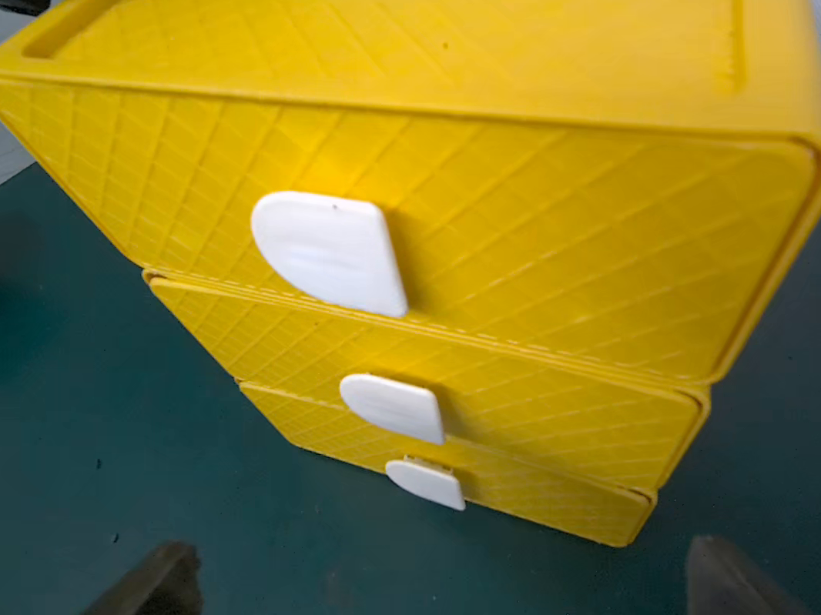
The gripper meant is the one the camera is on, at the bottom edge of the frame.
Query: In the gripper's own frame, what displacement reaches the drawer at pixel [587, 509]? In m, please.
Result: The fingertips will meet the drawer at pixel [587, 509] after a gripper-frame move of 0.065 m right, 0.091 m down and 0.097 m forward.
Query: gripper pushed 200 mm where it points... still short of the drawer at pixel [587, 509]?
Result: no
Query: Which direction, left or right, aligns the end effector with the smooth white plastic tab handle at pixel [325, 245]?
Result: I'd say left.
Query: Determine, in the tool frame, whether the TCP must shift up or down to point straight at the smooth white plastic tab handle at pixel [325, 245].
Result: In the tool frame, pointing straight at the smooth white plastic tab handle at pixel [325, 245] requires the gripper to move up.
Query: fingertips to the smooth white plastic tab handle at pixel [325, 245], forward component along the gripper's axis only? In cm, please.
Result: The smooth white plastic tab handle at pixel [325, 245] is 5.6 cm ahead.
